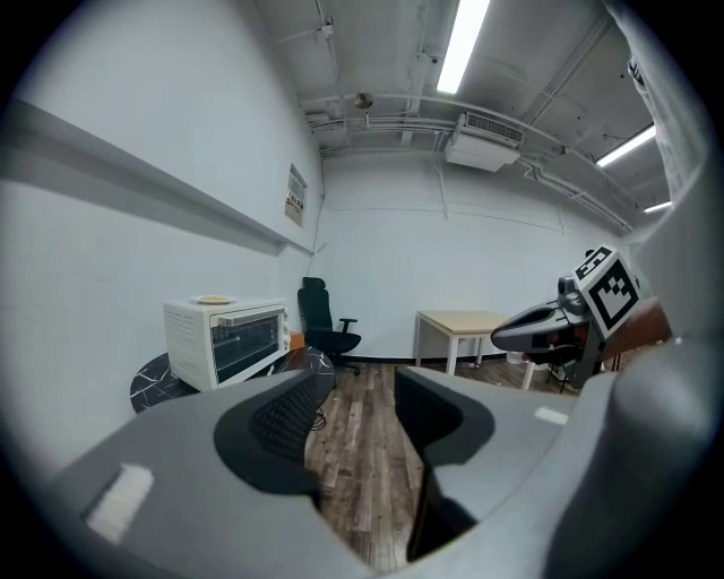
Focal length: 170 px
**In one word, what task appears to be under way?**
Manipulation

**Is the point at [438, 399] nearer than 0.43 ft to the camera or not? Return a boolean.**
True

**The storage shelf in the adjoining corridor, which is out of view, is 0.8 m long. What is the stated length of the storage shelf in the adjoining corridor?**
0.8 m

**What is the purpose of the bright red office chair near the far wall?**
The chair is black, and it is for sitting.

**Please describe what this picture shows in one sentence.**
The picture shows a fisheye view past two gripper jaws of a white-walled room with a wood-look floor, containing a white toaster oven on a dark marbled table, a black office chair, a light wooden table and another gripper bearing a black-and-white marker.

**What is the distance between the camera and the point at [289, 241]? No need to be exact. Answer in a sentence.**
The range from the camera to the point at [289, 241] is 5 ft.

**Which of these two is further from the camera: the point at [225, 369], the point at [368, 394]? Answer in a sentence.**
Comparing the point at [368, 394] and the point at [225, 369], the more distant object is the point at [368, 394].

